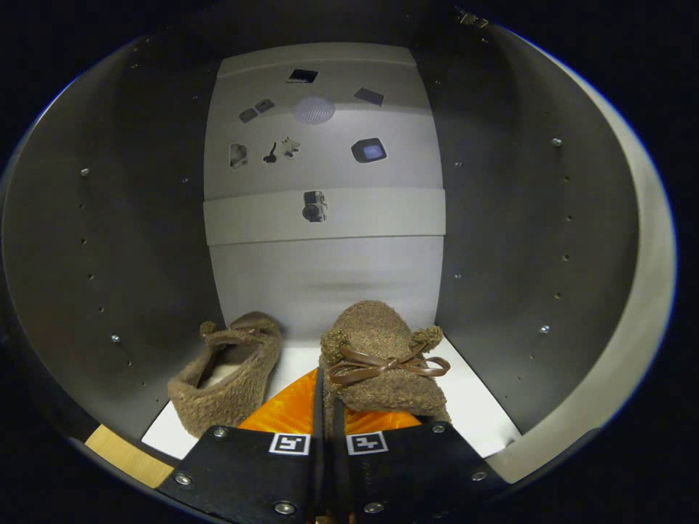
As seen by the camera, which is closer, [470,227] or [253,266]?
[470,227]

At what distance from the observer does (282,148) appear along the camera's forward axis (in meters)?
0.28

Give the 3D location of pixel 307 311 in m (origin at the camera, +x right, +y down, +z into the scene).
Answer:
(-0.060, 0.081, 0.334)

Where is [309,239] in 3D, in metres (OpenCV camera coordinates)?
(-0.052, -0.034, 0.311)

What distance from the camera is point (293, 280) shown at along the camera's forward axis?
32.2 cm

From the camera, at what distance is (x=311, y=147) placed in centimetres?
28.4

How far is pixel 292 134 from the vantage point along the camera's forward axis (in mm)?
277

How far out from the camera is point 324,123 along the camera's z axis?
0.28m

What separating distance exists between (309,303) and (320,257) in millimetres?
79

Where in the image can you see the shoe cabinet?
(94,240)

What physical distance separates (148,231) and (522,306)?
0.36 metres

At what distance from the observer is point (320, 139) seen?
0.927 feet

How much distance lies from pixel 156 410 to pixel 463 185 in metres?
0.45

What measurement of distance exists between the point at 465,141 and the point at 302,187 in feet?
0.72

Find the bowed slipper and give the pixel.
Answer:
(381,364)

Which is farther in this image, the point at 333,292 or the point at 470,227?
the point at 333,292

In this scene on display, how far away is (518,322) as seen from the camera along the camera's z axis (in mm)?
167

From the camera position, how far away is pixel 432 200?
1.018ft
